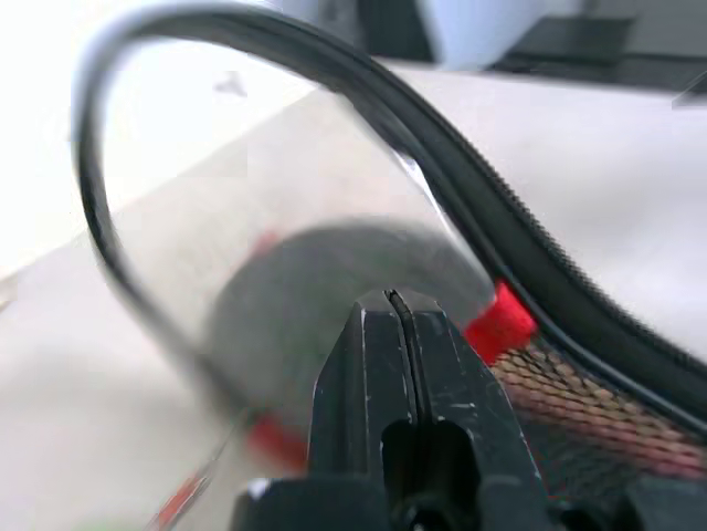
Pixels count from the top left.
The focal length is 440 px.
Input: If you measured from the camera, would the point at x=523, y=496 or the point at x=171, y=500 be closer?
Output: The point at x=523, y=496 is nearer the lens.
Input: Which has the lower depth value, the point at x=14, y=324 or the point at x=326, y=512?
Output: Should be the point at x=326, y=512.
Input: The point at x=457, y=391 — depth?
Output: Estimated at 6 cm.
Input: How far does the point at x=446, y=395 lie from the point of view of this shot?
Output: Roughly 6 cm from the viewpoint.
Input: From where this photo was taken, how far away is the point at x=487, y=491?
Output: 6 cm, roughly.
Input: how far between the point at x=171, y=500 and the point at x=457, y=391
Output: Roughly 22 cm.
